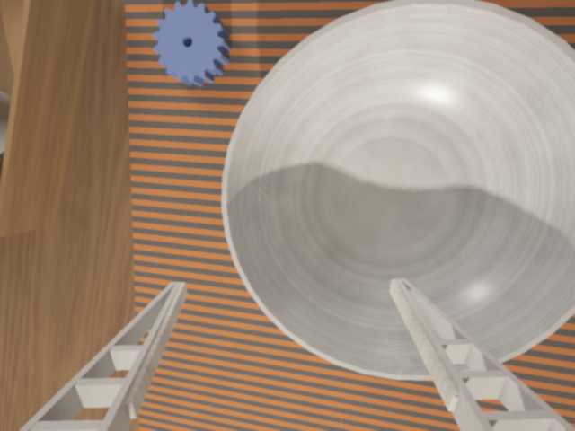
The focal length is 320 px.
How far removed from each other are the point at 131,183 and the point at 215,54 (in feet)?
0.398

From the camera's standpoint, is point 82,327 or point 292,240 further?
point 82,327

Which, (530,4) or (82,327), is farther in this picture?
(82,327)

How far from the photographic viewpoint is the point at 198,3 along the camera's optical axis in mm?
220

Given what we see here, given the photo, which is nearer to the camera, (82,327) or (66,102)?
(66,102)

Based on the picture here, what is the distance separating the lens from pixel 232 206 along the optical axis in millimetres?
183

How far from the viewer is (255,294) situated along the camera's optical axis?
0.184 metres

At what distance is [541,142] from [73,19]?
0.310 metres

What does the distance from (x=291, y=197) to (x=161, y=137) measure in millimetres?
113

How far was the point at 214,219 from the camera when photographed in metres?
0.248

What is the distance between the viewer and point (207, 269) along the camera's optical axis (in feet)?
0.843

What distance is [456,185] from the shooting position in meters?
0.208

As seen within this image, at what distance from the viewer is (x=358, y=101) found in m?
0.201

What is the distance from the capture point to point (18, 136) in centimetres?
21.7

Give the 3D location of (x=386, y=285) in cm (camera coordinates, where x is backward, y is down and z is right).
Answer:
(-22.1, 4.9, 6.9)

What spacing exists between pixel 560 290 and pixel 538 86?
0.344 ft

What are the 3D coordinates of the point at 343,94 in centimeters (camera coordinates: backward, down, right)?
(-19.6, -7.5, 3.5)

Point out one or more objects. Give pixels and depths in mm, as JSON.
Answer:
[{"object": "bowl", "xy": [409, 182], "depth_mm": 213}, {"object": "gear", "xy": [203, 46], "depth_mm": 210}]
